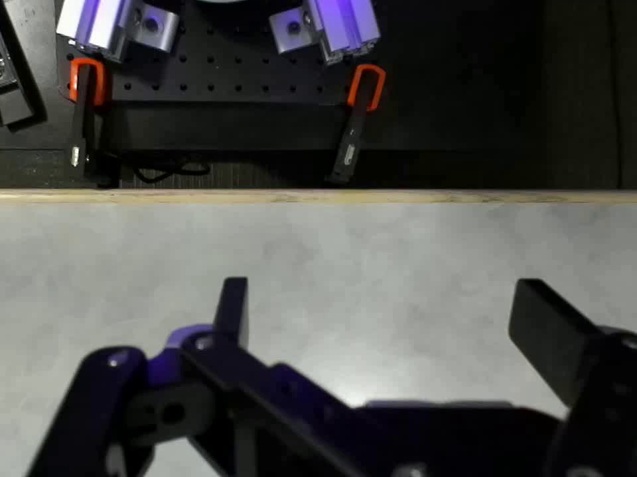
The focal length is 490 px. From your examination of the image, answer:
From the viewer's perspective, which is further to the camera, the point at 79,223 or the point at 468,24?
the point at 468,24

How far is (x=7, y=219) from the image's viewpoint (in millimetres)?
430

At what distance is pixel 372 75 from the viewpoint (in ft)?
1.51

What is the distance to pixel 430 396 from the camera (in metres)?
0.48

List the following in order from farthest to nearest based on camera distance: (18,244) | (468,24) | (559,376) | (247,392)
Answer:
(468,24) → (18,244) → (559,376) → (247,392)

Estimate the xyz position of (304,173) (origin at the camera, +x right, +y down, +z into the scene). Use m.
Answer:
(-0.015, -0.070, 0.527)

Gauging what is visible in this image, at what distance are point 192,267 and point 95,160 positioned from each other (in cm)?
13.9

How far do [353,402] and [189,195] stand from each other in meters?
0.25

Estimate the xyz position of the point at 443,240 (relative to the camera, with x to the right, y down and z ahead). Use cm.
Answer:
(11.9, 0.2, 47.1)

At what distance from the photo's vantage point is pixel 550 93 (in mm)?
1333

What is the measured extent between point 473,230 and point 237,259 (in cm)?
22.6

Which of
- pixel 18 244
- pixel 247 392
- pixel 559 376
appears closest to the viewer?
pixel 247 392

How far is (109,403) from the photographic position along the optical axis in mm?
91

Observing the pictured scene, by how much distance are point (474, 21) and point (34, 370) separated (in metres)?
0.53

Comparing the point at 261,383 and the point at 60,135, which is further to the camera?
the point at 60,135

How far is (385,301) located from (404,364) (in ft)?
0.21

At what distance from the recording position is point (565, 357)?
0.14m

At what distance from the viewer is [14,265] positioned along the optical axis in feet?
1.42

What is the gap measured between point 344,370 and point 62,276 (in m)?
0.28

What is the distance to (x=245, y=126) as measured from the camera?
18.61 inches

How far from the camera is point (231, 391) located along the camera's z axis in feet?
0.31

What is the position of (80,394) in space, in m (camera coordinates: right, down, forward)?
(-0.047, 0.031, 0.094)

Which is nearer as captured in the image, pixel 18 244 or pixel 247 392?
pixel 247 392
